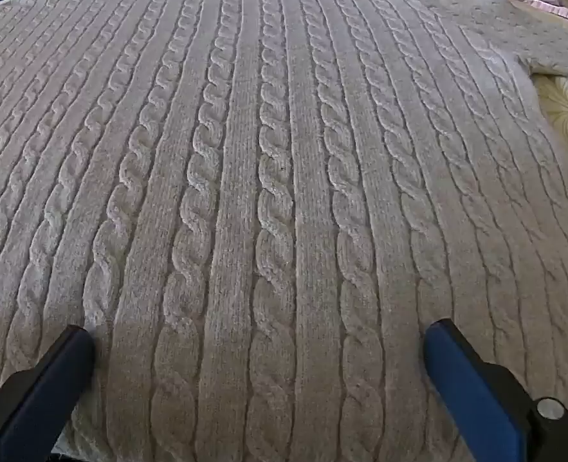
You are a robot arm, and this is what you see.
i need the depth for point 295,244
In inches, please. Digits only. 5.0
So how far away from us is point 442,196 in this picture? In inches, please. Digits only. 5.6
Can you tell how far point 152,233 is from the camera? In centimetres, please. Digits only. 12.6
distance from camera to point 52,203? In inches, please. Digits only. 5.2
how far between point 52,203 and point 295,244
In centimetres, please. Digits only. 9.3
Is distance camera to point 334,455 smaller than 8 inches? Yes.
